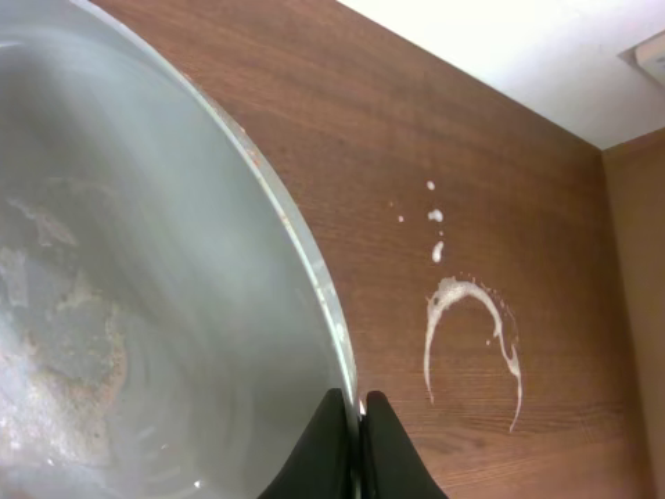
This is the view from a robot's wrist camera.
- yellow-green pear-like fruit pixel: Not in view
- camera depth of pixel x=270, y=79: 14.7 in
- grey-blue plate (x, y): x=96, y=277
